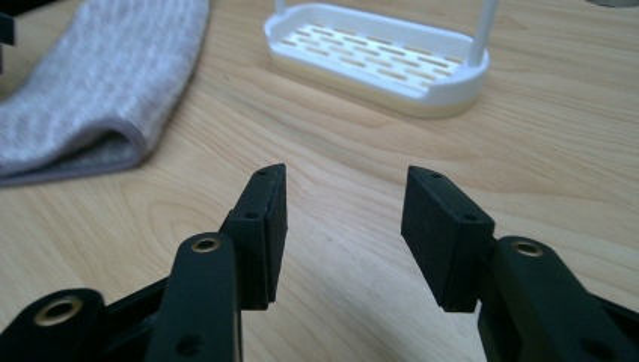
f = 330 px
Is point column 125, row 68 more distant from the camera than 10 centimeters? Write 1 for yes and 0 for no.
1
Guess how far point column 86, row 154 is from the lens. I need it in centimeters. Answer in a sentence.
Point column 86, row 154 has a depth from the camera of 20.8 centimeters.
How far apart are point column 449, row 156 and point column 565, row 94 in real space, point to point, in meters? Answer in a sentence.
The vector from point column 449, row 156 to point column 565, row 94 has a length of 0.099 meters.
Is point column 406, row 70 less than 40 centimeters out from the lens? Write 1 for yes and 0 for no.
1
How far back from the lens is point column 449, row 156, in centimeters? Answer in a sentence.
Looking through the camera, point column 449, row 156 is about 18.4 centimeters away.
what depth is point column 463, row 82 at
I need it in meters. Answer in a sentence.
In this image, the depth of point column 463, row 82 is roughly 0.189 meters.
